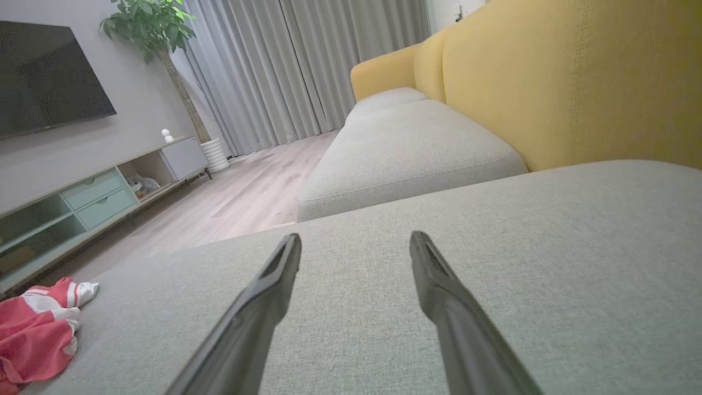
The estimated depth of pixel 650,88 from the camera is 0.419 m.
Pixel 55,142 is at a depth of 1.928 m.
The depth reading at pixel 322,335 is 0.230 m.
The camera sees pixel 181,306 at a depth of 0.323 m.
